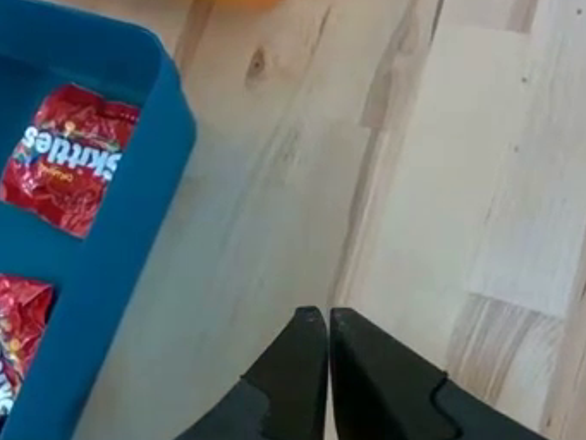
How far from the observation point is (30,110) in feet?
1.001

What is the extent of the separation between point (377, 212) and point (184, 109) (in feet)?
0.336

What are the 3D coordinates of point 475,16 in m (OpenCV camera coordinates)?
(0.089, -0.100, 0.278)

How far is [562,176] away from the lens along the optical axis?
0.833ft

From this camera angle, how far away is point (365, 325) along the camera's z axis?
96mm

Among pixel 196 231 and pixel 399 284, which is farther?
pixel 196 231

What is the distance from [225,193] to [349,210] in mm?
62

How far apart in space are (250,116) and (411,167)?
85mm

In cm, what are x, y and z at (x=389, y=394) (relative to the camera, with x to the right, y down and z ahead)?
(1.2, 2.2, 7.0)

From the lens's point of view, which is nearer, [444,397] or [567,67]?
[444,397]

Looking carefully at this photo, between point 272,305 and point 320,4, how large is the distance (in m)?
0.157

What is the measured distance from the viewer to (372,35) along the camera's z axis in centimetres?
28.4

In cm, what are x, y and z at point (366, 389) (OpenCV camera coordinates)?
(1.0, 2.3, 7.5)

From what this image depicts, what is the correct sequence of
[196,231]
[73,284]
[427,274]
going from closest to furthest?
[73,284] → [427,274] → [196,231]

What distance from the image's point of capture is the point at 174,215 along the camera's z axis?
281mm

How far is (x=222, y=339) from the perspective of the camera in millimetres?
263

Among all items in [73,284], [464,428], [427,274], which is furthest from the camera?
[427,274]

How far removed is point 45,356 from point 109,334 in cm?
5.5

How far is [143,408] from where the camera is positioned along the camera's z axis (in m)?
0.262

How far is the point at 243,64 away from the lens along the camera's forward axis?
293 millimetres

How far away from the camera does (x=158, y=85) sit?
0.225 meters

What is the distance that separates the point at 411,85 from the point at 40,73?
202 millimetres
